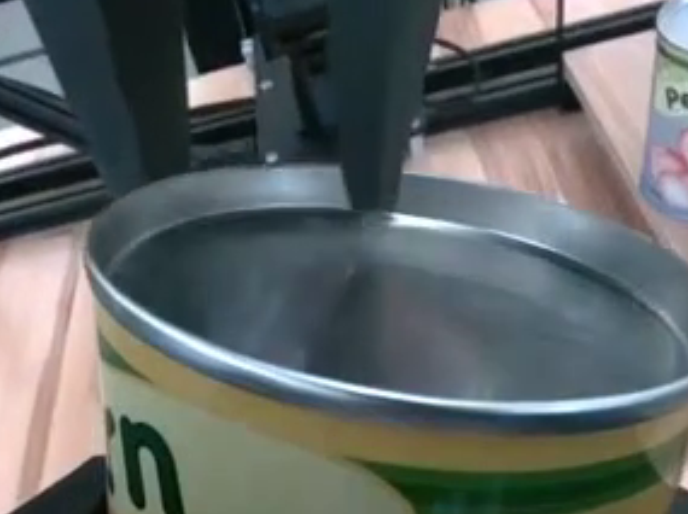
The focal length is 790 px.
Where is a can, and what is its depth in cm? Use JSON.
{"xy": [399, 450], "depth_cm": 6.1}
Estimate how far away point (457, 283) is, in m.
0.095
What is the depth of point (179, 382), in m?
0.067
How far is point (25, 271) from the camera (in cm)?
62.6
